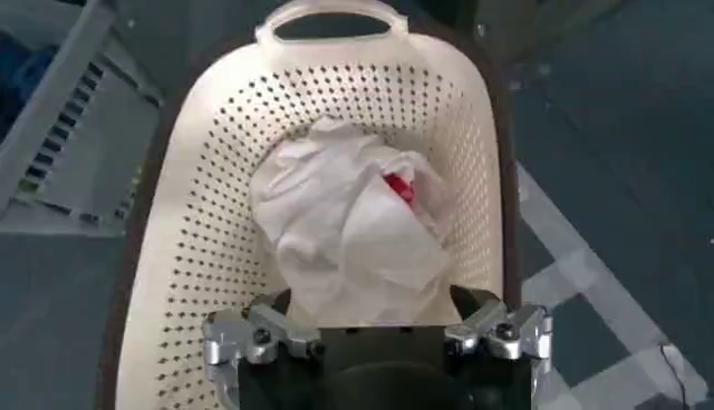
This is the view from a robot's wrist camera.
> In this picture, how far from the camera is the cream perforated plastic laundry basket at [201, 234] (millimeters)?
369 mm
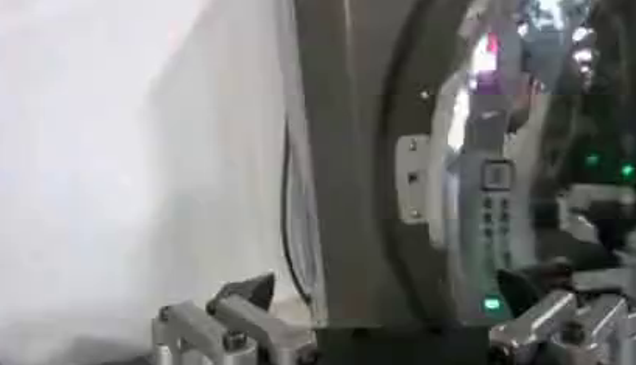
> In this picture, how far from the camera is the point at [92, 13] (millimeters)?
1500 mm
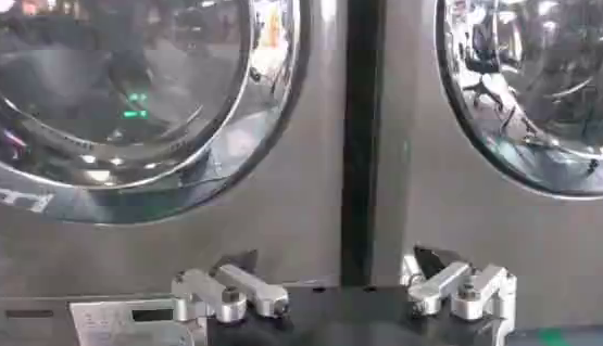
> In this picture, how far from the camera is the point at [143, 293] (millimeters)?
629 mm
